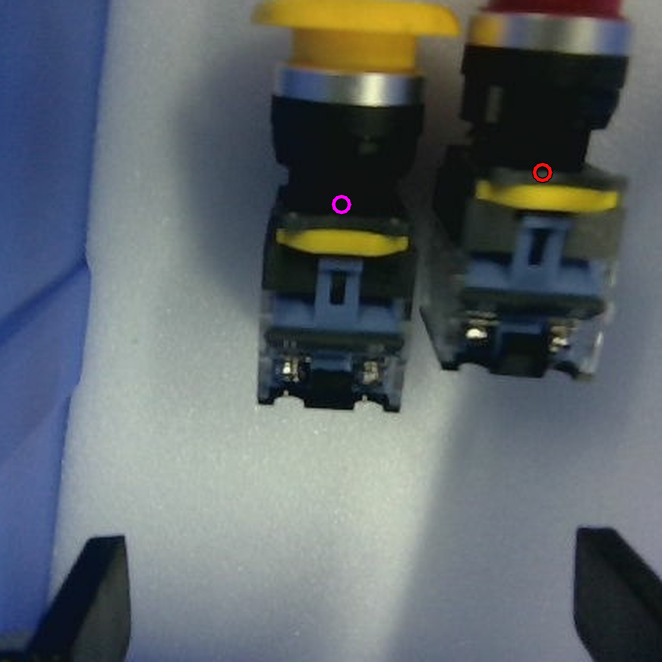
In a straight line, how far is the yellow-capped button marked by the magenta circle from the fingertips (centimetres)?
The fingertips are 8 cm from the yellow-capped button marked by the magenta circle.
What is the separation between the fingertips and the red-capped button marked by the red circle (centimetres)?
Roughly 9 cm.
